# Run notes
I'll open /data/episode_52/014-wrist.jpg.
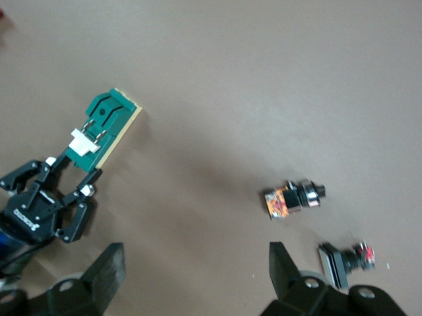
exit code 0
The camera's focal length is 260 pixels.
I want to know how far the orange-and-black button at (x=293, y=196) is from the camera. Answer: The orange-and-black button at (x=293, y=196) sits about 0.325 m away.
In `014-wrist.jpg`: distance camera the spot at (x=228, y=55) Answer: Roughly 0.349 m from the viewpoint.
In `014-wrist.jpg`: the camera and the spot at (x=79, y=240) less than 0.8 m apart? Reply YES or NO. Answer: YES
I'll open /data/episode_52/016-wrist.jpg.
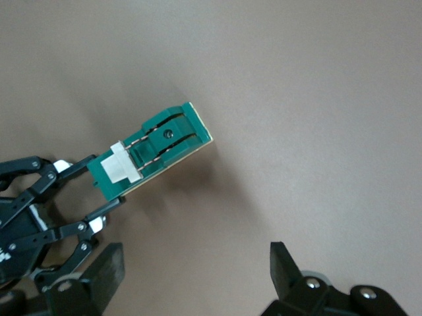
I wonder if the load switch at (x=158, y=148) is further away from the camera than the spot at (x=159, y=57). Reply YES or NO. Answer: NO
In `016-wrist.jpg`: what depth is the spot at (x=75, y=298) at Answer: The depth is 0.099 m.
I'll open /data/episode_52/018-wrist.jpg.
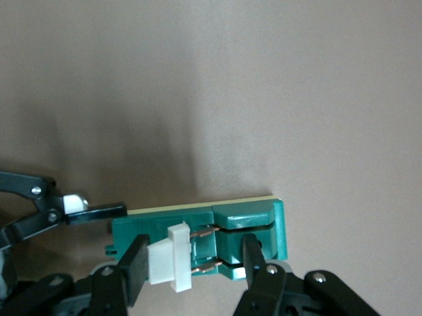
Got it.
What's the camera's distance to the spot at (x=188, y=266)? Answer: Somewhere near 0.150 m.
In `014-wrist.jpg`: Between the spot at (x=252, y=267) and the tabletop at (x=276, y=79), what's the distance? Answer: ~0.269 m
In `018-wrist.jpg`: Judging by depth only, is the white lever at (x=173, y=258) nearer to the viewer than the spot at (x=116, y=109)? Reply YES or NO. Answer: YES
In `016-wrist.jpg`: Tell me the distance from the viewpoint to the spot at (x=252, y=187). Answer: Close to 0.268 m.
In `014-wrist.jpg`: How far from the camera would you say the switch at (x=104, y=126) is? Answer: 0.335 m, roughly.
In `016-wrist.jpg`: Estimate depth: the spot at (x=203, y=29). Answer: 0.266 m or so.
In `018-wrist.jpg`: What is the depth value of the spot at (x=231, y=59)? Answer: Estimated at 0.203 m.
